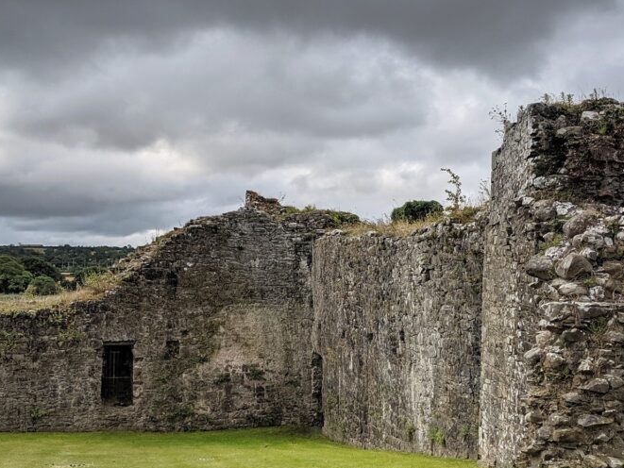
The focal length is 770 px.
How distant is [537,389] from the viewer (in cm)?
784

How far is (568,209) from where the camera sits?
8.95 m

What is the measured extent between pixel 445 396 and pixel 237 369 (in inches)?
340

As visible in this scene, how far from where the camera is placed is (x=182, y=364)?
61.5ft

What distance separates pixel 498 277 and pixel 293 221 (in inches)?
423

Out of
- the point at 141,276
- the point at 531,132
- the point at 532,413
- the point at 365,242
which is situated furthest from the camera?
the point at 141,276

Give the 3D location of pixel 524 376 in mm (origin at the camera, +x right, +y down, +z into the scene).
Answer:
(2341, 1575, 8725)

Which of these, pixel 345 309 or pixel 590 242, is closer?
pixel 590 242

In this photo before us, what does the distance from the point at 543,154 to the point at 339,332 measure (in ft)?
28.7

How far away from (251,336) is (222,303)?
3.74ft

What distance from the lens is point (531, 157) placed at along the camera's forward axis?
365 inches

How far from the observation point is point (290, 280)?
19.8 m

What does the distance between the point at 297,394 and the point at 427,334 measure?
8.00 metres

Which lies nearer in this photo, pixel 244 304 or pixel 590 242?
pixel 590 242

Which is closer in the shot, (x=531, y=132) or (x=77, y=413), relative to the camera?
(x=531, y=132)

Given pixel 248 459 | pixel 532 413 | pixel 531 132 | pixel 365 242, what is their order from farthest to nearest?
pixel 365 242 > pixel 248 459 > pixel 531 132 > pixel 532 413

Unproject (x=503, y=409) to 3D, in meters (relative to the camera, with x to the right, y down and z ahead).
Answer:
(2.26, 2.09, 9.31)

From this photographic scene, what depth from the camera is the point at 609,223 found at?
8442 mm

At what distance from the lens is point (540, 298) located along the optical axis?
8690 millimetres

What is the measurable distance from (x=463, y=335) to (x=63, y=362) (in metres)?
10.3

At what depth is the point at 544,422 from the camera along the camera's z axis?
7662mm

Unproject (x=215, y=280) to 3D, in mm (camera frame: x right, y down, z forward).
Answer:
(-2436, 1182, 19209)

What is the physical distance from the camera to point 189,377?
18.8 meters
